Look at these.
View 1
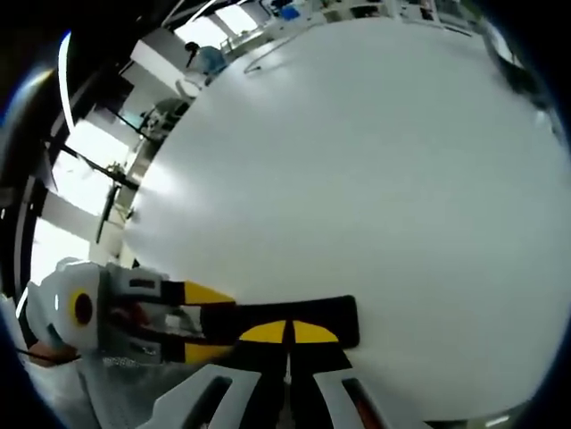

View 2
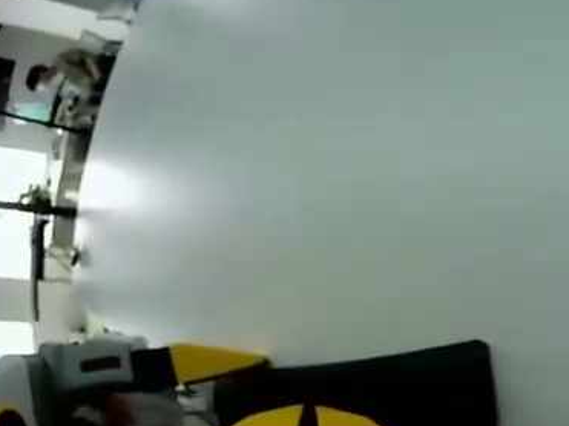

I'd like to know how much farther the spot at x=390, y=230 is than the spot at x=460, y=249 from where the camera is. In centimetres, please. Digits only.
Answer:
2.3
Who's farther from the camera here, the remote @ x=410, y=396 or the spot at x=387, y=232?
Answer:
spot at x=387, y=232
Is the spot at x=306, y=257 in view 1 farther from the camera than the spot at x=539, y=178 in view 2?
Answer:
yes
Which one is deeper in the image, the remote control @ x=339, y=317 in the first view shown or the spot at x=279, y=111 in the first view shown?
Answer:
spot at x=279, y=111 in the first view shown
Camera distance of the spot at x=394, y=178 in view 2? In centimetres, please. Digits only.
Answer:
13.5
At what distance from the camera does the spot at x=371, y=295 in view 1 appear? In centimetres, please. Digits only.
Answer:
12.1
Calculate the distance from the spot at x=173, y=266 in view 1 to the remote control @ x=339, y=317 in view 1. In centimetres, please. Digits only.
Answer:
24.8
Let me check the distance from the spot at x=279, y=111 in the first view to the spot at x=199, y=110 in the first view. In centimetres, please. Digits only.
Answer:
49.1
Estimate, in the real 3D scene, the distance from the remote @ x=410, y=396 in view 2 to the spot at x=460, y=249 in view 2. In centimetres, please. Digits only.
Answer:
5.8
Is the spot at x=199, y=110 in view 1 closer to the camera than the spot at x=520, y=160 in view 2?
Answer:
no
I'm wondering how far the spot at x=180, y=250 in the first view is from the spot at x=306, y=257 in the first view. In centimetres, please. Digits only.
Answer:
19.9
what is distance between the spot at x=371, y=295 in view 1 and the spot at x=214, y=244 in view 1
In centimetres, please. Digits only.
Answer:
17.9
